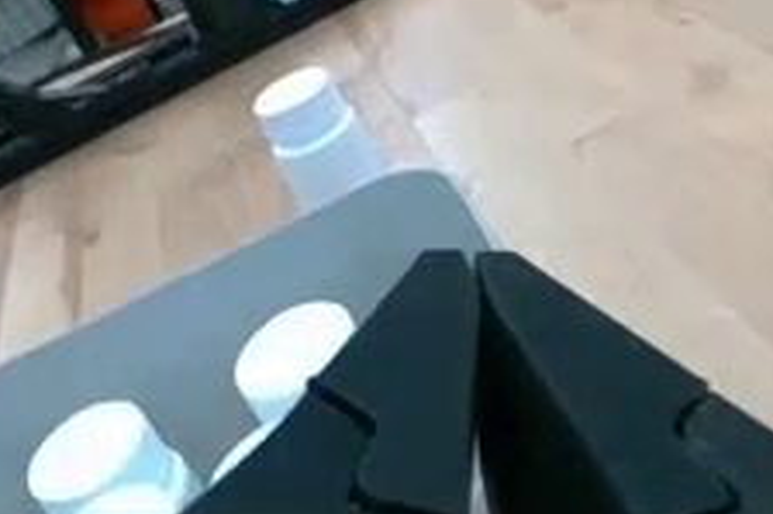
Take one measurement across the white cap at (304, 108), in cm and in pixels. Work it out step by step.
True span ≈ 3.5 cm
Edge pixels: (267, 127), (341, 90)
Span in the image = sqrt((341 - 267)^2 + (127 - 90)^2) = 83 px
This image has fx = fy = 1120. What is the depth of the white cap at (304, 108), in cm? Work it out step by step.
Depth = focal length * true span / span in the image = 1120 * 3.5 / 83 = 47.2 cm
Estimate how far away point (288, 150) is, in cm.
47.0
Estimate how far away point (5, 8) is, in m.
3.129
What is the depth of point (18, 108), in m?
0.758
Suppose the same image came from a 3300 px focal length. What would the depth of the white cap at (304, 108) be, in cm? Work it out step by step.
Depth = focal length * true span / span in the image = 3300 * 3.5 / 83 = 139.2 cm
